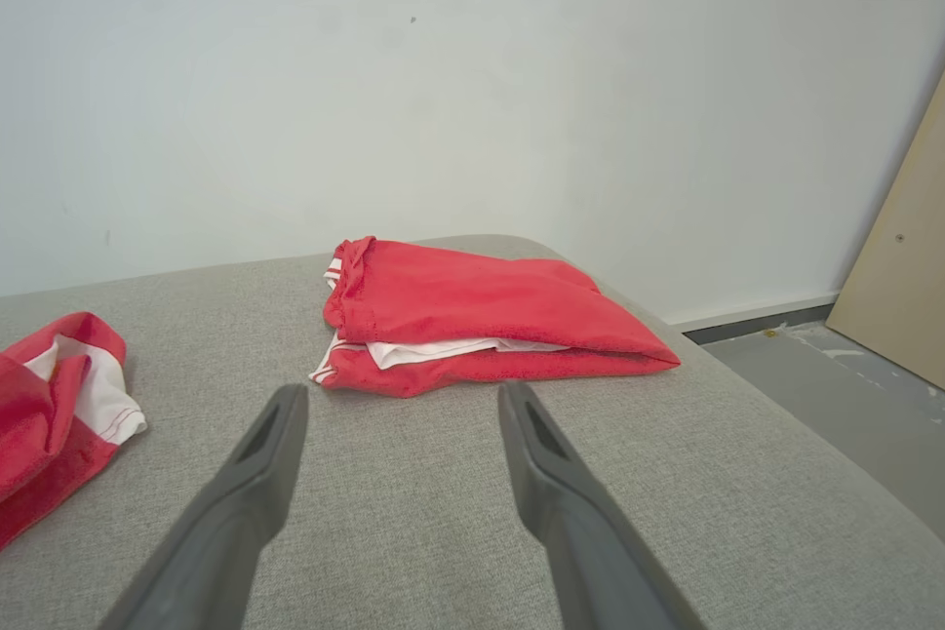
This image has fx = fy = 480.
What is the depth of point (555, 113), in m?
0.631
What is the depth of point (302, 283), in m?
0.403
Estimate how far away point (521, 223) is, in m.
0.704
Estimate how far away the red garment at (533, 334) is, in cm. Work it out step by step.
Actual span ≈ 22.6 cm
Endpoints: (324, 309), (671, 351)
Apparent span = √((671 − 324)² + (351 − 309)²) = 350 px
Depth = focal length × actual span ÷ apparent span = 480 × 22.6 ÷ 350 = 31.0 cm
